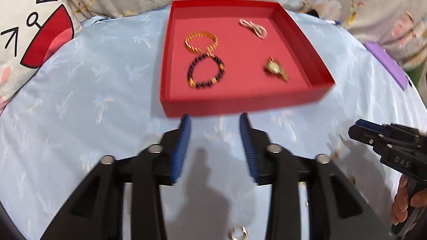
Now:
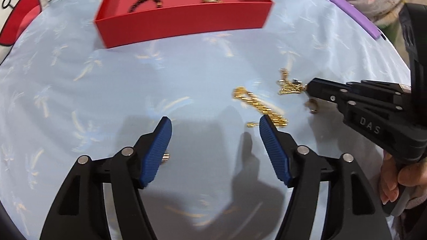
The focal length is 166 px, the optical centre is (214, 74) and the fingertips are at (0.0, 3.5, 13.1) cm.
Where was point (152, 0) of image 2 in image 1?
[211, 58]
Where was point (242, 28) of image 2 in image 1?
[302, 104]
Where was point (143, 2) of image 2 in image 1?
[201, 60]
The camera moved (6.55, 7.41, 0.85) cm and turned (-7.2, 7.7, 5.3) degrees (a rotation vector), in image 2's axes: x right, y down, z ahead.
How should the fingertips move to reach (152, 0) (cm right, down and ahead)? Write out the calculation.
Same point in image 1: (211, 58)
Lens distortion: too large to triangulate
Estimated depth: about 26.2 cm
Right of the camera: about -11.1 cm
Down from the camera: about -13.3 cm
Offset = (right, down, depth) - fingertips = (-11.1, -13.3, 26.2) - (0.0, 3.5, 13.1) = (-11.1, -16.8, 13.1) cm
If I closed now, would that point be between the fingertips? no
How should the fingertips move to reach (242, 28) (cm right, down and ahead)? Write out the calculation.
Same point in image 1: (302, 104)
Lens distortion: too large to triangulate
Estimated depth: about 23.8 cm
Right of the camera: about 4.1 cm
Down from the camera: about -6.8 cm
Offset = (right, down, depth) - fingertips = (4.1, -6.8, 23.8) - (0.0, 3.5, 13.1) = (4.1, -10.3, 10.7) cm
If I closed now, would that point be between the fingertips? no
